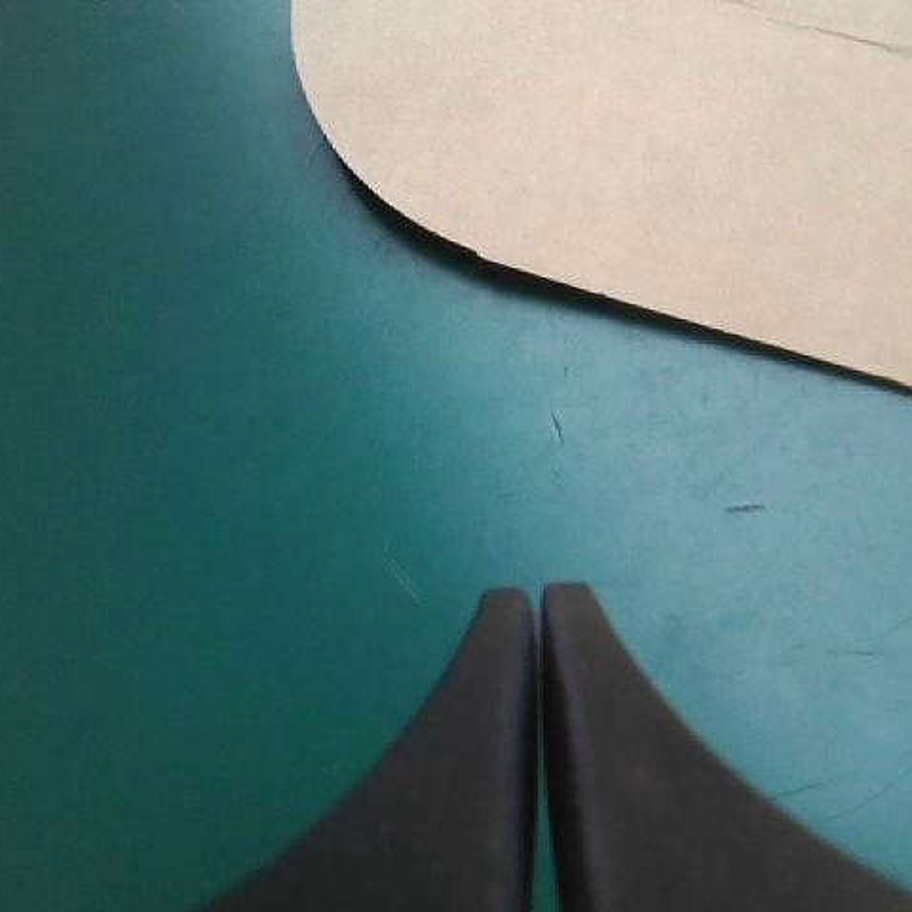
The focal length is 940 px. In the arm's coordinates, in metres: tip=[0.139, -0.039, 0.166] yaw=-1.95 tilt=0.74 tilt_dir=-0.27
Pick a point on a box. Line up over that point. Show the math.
Box: pixel (779, 170)
Going straight down, the gripper lands at: (582, 709)
Error right in the image ≈ 0.060 m
Error up in the image ≈ 0.138 m
Image right, in the arm's axes = (cos(yaw), sin(yaw)) = (cos(-1.95), sin(-1.95)) = (-0.370, -0.929)
Image up, in the arm's axes = (-sin(yaw), cos(yaw)) = (0.929, -0.370)
Move = error right * image right + error up * image up = 0.060 * (-0.370, -0.929) + 0.138 * (0.929, -0.370) = (0.106, -0.107) m
Goal = tip + move = (0.139, -0.039) + (0.106, -0.107) = (0.245, -0.146) m
Length of the move = sqrt(0.106^2 + (-0.107)^2) = 0.151 m
Already lined up (within 0.02 m)? 0.151 >= 0.02, so no
